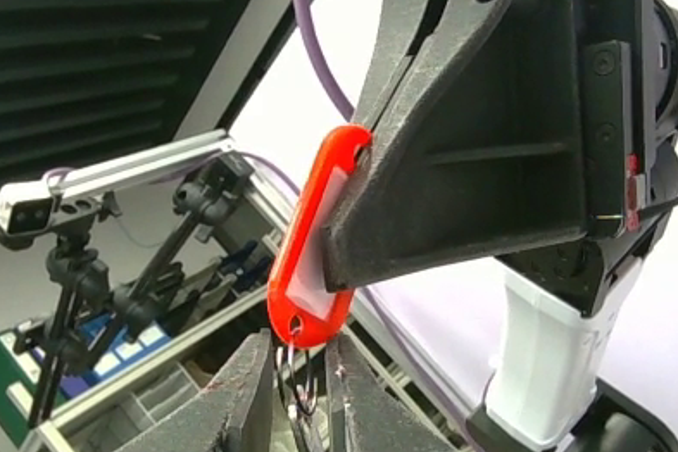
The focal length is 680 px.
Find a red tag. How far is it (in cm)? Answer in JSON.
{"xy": [309, 314], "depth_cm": 13.5}
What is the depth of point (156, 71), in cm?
306.9
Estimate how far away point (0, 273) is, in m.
2.656
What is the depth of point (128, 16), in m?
2.632
